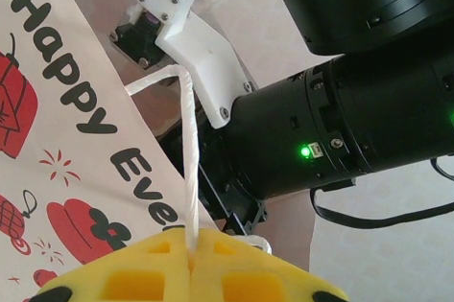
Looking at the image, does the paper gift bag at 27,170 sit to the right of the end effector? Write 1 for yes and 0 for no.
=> 0
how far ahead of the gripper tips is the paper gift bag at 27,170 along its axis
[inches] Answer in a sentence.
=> Looking down the gripper's axis, the fingertips are behind the paper gift bag at 27,170 by 3.6 in.
